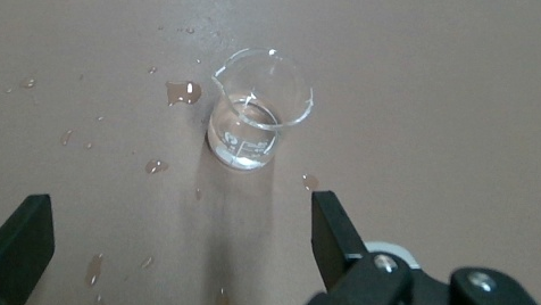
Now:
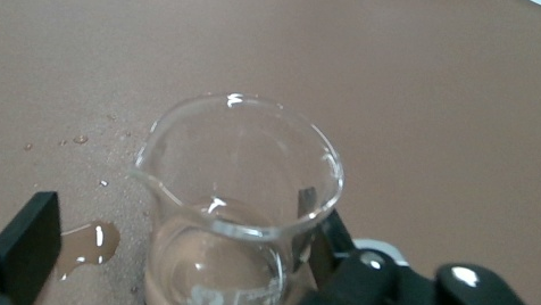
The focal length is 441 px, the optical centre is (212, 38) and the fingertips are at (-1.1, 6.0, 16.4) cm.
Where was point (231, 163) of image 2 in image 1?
[263, 83]
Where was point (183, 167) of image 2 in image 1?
[237, 79]
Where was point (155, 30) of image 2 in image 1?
out of view
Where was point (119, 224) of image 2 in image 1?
[202, 87]
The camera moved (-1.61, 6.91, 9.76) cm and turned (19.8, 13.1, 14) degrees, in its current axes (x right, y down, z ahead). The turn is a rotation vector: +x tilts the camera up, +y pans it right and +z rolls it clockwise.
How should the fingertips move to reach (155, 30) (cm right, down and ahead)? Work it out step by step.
In image 1: out of view, so can't triangulate
Estimated depth ≈ 29.5 cm
Right of the camera = (x − centre x) × depth ÷ focal length = (155 − 212) × 29.5 ÷ 441 = -3.8 cm
Down from the camera = (y − centre y) × depth ÷ focal length = (30 − 38) × 29.5 ÷ 441 = -0.5 cm
Offset = (right, down, depth) − fingertips = (-3.8, -0.5, 29.5) − (-1.1, 6.0, 16.4) = (-2.7, -6.5, 13.1) cm
Between the fingers? no
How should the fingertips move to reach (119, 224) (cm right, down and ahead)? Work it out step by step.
In image 1: (202, 87)
Lens distortion: small
Corrected for the turn = (202, 87) rotated by (-19.8, -13.1, -14) degrees = (127, 272)
Parallax in y = 272 − 224 = 48 px
Pixels from centre = 272 − 38 = 234 px
Depth = (focal length × move down − pixels from centre × move ahead) ÷ parallax = (441 × 6.91 − 234 × 9.76) ÷ 48 = (3047.31 − 2283.84) ÷ 48 = 763.47 ÷ 48 = 15.9 cm
Right of the camera = (x − centre x) × depth ÷ focal length = (119 − 212) × 15.9 ÷ 441 = -3.4 cm
Down from the camera = (y − centre y) × depth ÷ focal length = (224 − 38) × 15.9 ÷ 441 = 6.7 cm
Offset = (right, down, depth) − fingertips = (-3.4, 6.7, 15.9) − (-1.1, 6.0, 16.4) = (-2.3, 0.7, -0.5) cm
Between the fingers? maybe
